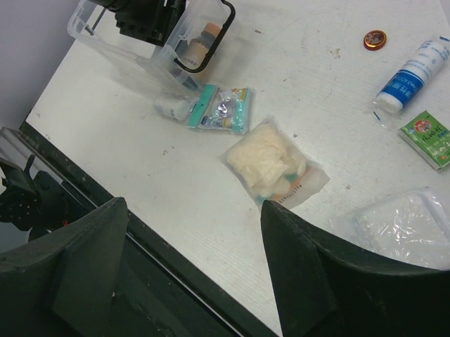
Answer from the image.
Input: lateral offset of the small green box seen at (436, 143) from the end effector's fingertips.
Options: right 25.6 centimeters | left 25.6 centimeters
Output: right 25.6 centimeters
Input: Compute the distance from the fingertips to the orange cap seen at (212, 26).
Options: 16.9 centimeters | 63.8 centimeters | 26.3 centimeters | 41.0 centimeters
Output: 41.0 centimeters
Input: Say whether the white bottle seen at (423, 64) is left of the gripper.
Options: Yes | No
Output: No
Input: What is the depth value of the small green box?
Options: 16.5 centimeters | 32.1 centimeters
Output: 32.1 centimeters
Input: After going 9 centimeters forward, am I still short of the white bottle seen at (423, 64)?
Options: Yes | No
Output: Yes
